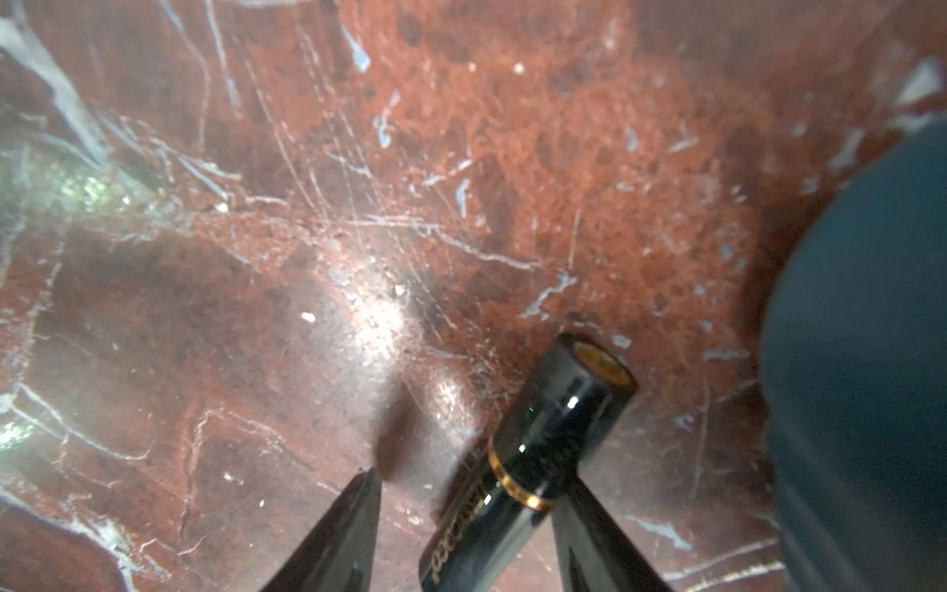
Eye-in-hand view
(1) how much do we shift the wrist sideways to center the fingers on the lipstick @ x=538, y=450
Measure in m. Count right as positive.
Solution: 0.015
